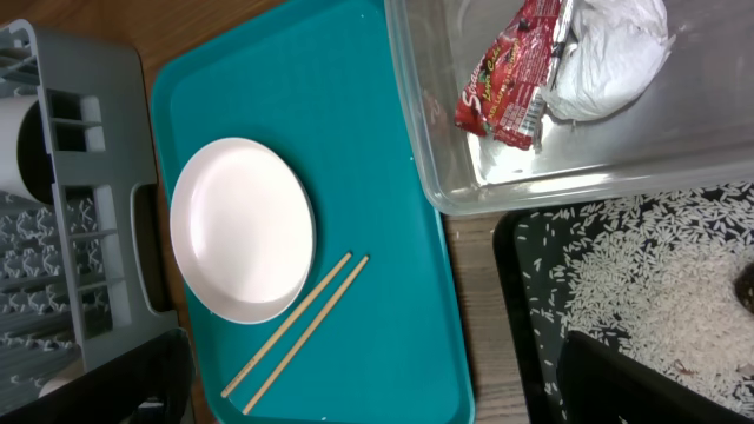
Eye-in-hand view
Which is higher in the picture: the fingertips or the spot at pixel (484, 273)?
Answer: In the picture, the spot at pixel (484, 273) appears higher than the fingertips.
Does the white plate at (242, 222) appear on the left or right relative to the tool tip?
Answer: I'm going with left.
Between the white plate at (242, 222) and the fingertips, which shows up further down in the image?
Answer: In the image, the fingertips appear further down.
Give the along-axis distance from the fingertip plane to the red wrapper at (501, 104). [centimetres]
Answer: Approx. 20.6 centimetres.
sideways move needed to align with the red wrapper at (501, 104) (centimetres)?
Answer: Maybe 8.9 centimetres right.
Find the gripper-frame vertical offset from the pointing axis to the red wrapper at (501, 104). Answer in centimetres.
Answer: For the arm to point straight at the red wrapper at (501, 104), its up/down shift in the gripper's frame is 2.7 centimetres up.
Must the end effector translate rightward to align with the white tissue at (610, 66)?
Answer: yes
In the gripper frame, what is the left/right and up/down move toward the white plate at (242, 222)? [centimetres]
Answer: It's 14.1 centimetres left and 10.8 centimetres down in the gripper's frame.
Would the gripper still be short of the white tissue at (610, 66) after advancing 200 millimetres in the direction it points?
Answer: no
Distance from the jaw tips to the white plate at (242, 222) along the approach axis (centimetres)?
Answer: Around 29.0 centimetres to go.
